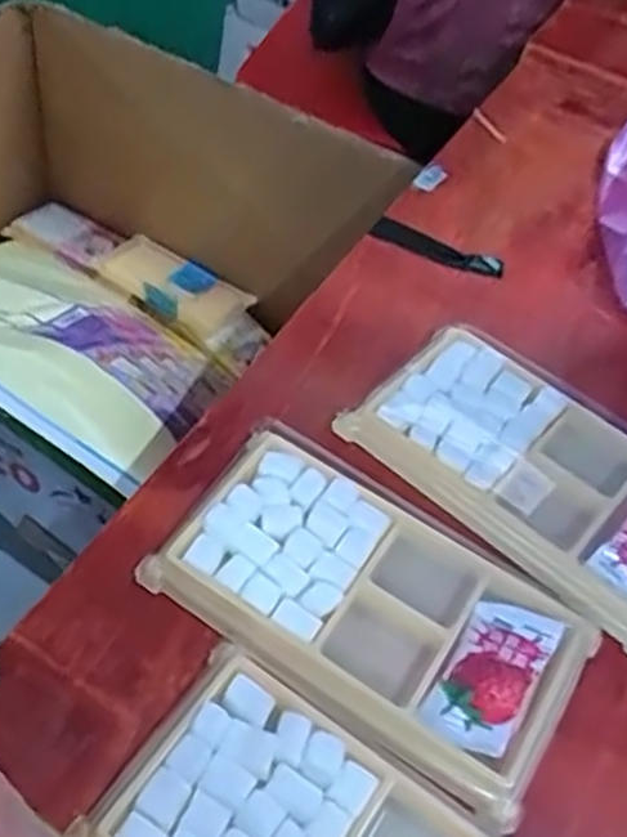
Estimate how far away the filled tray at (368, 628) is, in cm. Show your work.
Endpoints: (206, 496), (550, 737)
Real size: about 14.1 cm
Size in pixels = sqrt((550 - 206)^2 + (737 - 496)^2) = 420 px
Focal length: about 910 px
Distance from the camera = focal length * real size / size in pixels = 910 * 14.1 / 420 = 30.6 cm
